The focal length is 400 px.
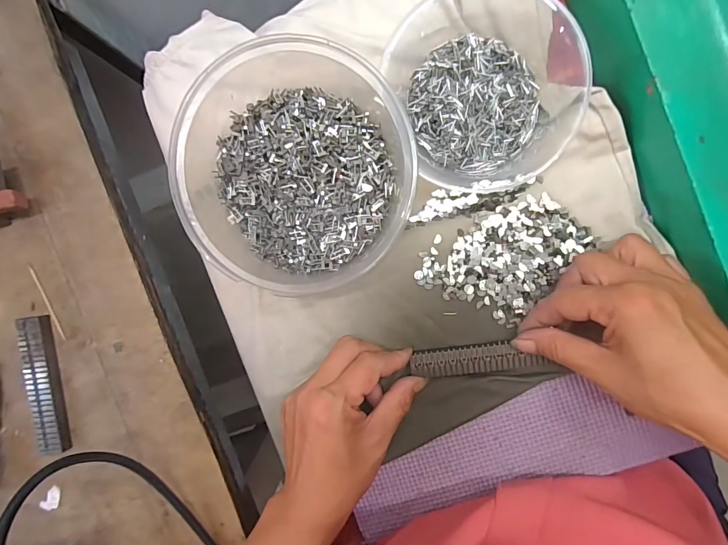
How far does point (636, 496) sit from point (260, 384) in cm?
29.0

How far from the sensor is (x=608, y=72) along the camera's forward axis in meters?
0.260

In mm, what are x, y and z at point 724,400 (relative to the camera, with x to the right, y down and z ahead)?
(170, 60, 186)

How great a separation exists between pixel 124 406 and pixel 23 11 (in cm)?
28.1

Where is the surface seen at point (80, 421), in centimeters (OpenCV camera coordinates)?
(-20.9, 11.0, 29.3)

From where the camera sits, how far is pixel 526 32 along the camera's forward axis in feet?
0.869

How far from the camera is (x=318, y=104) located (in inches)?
9.73

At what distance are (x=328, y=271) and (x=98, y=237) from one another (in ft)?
0.568

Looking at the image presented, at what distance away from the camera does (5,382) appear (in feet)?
0.959

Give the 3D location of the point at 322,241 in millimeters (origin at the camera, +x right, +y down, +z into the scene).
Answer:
(-25, -19, 240)

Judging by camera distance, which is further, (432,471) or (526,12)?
(432,471)

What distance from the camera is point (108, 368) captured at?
0.937 ft

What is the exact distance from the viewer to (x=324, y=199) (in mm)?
239

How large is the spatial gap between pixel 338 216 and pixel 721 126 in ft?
0.724

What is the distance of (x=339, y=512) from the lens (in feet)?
0.789

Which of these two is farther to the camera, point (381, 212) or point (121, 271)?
point (121, 271)

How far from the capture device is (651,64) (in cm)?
22.5

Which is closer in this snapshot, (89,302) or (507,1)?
(507,1)

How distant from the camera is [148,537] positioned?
29.0cm

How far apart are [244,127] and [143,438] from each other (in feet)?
0.757

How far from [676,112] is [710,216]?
6.3 centimetres
